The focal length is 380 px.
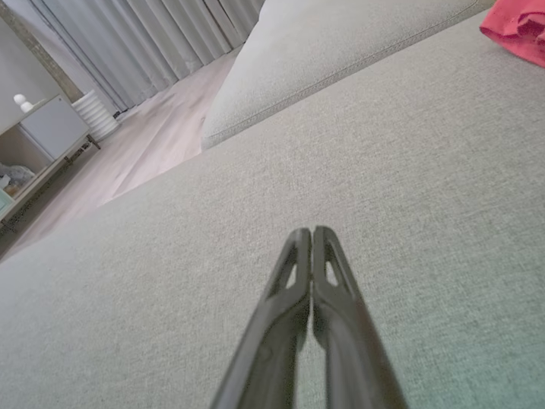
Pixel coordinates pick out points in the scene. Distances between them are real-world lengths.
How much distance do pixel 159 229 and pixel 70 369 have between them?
0.125 meters

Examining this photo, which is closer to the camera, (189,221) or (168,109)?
(189,221)

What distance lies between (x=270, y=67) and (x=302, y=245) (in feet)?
2.170

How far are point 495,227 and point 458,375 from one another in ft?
0.231

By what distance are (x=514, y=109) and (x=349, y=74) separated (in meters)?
0.401

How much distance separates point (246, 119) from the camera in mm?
644

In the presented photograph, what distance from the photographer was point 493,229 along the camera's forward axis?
16.5cm

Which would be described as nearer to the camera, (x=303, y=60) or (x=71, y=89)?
(x=303, y=60)

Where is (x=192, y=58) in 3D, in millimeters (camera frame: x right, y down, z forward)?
(-781, -1447, 3796)

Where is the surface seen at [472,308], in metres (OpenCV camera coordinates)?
(0.082, 0.043, 0.146)

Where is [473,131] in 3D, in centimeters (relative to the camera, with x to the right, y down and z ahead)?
(12.2, -4.4, 21.7)

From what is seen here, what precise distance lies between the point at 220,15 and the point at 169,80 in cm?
83.9

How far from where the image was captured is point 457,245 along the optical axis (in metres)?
0.169

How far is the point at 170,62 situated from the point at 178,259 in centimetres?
395.5

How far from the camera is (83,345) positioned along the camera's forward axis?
271 mm

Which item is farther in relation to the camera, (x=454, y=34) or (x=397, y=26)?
(x=397, y=26)

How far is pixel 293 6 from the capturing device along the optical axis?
1085mm

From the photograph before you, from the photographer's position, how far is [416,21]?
0.551 m

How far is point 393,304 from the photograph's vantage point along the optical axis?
0.166 meters

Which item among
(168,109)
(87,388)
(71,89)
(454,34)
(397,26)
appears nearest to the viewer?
(87,388)

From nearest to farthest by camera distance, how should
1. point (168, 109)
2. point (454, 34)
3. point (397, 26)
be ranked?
point (454, 34), point (397, 26), point (168, 109)

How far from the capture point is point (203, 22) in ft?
11.816

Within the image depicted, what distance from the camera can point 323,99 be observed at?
1.274 ft
